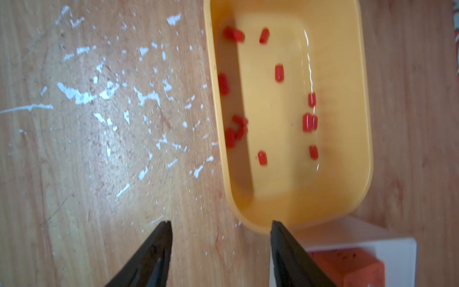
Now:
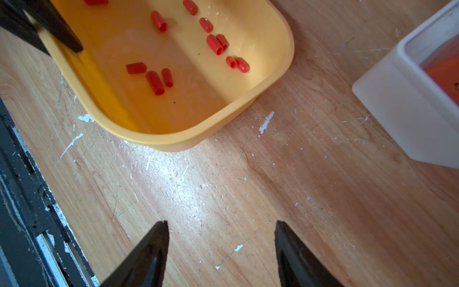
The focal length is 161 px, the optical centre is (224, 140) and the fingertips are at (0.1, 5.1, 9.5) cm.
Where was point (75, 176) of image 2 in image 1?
[10, 150]
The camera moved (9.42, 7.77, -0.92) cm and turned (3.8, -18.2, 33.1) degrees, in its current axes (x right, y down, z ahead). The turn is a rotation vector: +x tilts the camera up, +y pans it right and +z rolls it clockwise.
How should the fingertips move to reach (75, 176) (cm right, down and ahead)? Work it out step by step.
Match in image 1: (10, 150)
Lens distortion: small
Without the rotation = (10, 150) rotated by (-3.8, 18.2, -33.1) degrees = (137, 233)
Disparity in x = 137 - 75 = 62 px
Pixels from centre = 137 - 224 = -87 px
Depth = (focal length · move right - pixels from centre · move ahead) / disparity = (161 · 9.42 - (-87) · (-0.92)) / 62 = (1516.62 - 80.04) / 62 = 1436.58 / 62 = 23.2 cm
Right of the camera ≈ -21.6 cm
Down from the camera ≈ 4.9 cm
Offset = (right, down, depth) - fingertips = (-21.6, 4.9, 23.2) - (0.1, 5.1, 9.5) = (-21.7, -0.2, 13.7) cm
Between the fingers? no
